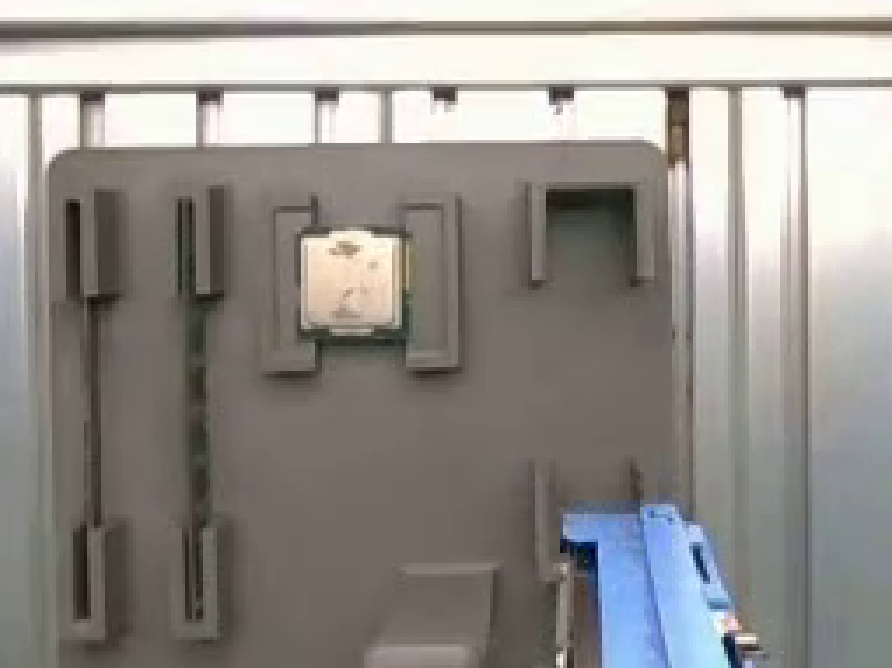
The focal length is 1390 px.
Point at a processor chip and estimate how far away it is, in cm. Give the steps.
Location: (351, 267)
Edges: (355, 229), (355, 337)
Size in the image = 337 - 229 = 108 px
Physical size ~ 3.5 cm
Distance = focal length * physical size / size in the image = 1390 * 3.5 / 108 = 45.0 cm
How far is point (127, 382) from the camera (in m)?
0.457
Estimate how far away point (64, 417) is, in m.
0.451
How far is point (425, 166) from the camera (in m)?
0.463
